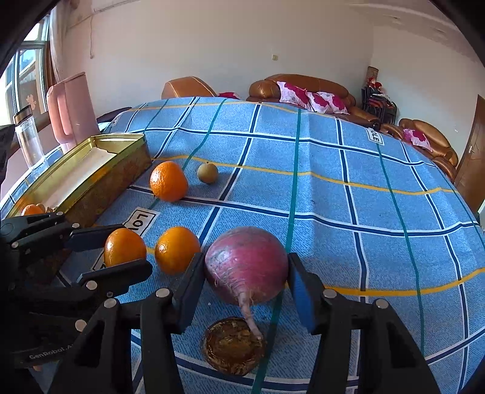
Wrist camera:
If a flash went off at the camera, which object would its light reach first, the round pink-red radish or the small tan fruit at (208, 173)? The round pink-red radish.
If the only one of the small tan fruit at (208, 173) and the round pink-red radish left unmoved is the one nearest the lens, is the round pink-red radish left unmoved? Yes.
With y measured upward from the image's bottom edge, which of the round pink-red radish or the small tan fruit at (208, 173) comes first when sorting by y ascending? The round pink-red radish.
